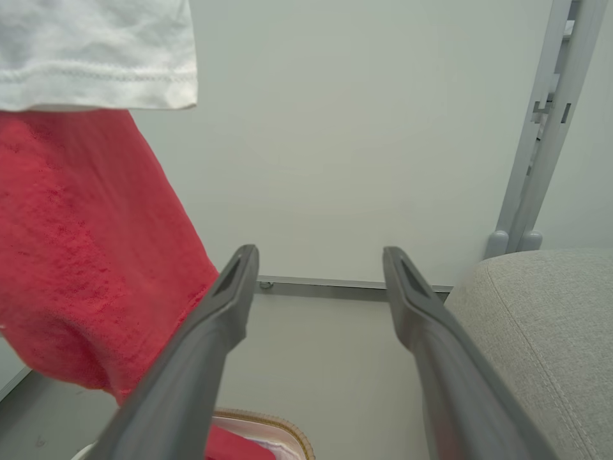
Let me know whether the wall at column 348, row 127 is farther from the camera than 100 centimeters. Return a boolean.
False

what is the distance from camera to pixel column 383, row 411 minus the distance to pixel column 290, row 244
About -19.7 centimeters

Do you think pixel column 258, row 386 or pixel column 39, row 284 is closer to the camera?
Pixel column 39, row 284

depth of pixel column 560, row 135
About 56.5 centimeters

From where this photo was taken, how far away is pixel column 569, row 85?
About 52.8 centimeters

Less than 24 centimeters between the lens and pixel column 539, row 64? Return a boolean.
False

